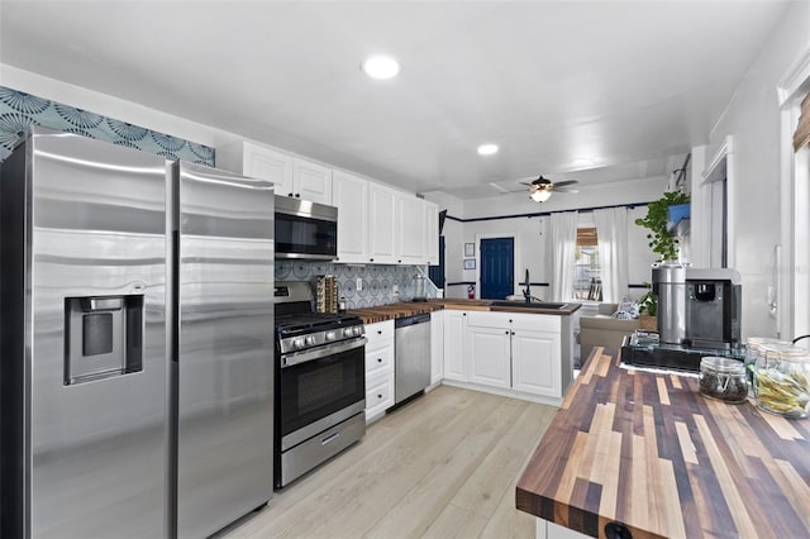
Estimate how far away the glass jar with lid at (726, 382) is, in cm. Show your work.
Endpoints: (698, 382), (748, 382)
Real span ≈ 15.9 cm
Span in pixels = 748 − 698 = 50 px
Focal length ≈ 380 px
Depth = focal length × real span ÷ span in pixels = 380 × 15.9 ÷ 50 = 120.8 cm
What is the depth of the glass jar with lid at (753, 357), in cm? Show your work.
Endpoints: (790, 341), (751, 395)
Real span ≈ 22.0 cm
Span in pixels = √((790 − 751)² + (395 − 341)²) = 67 px
Depth = focal length × real span ÷ span in pixels = 380 × 22.0 ÷ 67 = 124.8 cm
